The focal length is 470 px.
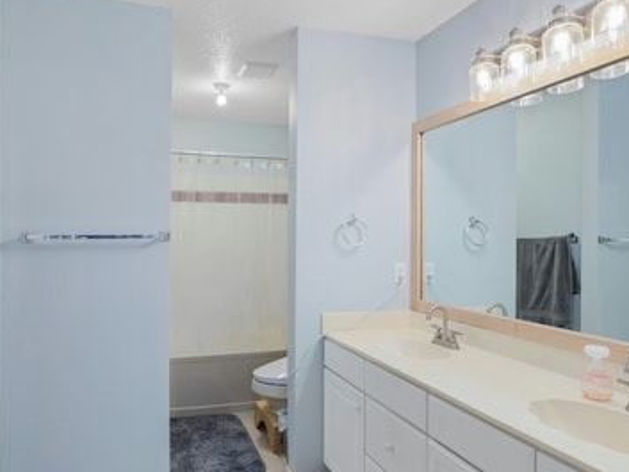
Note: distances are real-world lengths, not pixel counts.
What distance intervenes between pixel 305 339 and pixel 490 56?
5.29 feet

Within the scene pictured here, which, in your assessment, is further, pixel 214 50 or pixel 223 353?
pixel 223 353

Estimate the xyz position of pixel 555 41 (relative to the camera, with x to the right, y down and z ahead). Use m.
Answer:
(0.86, -0.71, 1.81)

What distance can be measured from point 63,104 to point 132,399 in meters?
1.43

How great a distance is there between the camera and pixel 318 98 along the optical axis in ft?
8.33

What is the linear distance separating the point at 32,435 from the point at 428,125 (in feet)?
8.07

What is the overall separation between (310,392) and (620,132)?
71.4 inches

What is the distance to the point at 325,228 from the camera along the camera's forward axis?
2.56 meters

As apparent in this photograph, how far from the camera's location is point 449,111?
2459mm

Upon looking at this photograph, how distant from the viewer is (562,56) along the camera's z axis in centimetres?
181

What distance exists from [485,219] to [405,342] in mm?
716

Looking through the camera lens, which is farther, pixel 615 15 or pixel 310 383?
pixel 310 383

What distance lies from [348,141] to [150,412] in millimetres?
1720

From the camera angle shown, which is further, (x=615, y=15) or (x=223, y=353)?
(x=223, y=353)

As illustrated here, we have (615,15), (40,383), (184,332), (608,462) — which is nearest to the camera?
(608,462)

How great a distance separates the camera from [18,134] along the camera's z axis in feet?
6.57

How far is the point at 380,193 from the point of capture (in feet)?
8.80

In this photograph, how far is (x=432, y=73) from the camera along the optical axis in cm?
262

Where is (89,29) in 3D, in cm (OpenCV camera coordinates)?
(-107, -97, 212)

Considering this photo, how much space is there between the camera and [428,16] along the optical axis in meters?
2.43

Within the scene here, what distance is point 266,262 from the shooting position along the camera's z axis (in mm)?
3876

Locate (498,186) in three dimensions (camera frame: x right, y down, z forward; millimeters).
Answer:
(847, -238, 2334)

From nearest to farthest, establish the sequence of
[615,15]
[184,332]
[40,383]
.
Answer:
[615,15] < [40,383] < [184,332]
